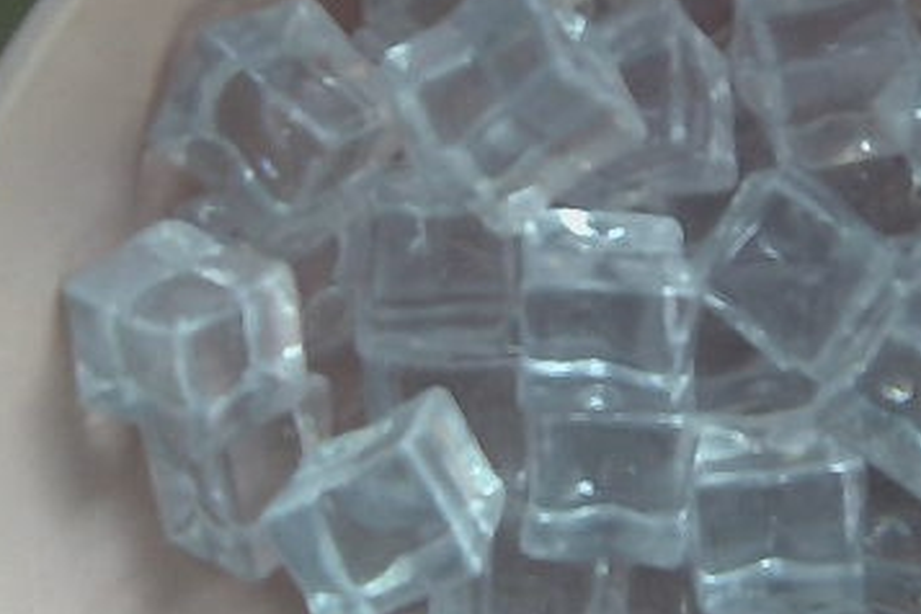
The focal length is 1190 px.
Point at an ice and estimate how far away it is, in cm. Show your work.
Position in the image: (383, 519)
Opposite edges: (287, 567), (487, 465)
Size in the image = sqrt((487 - 287)**2 + (567 - 465)**2) = 225 px
Physical size ~ 2.9 cm
Distance = focal length * physical size / size in the image = 1190 * 2.9 / 225 = 15.3 cm
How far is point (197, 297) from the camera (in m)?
0.155
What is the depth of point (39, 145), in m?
0.137
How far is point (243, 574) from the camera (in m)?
0.168
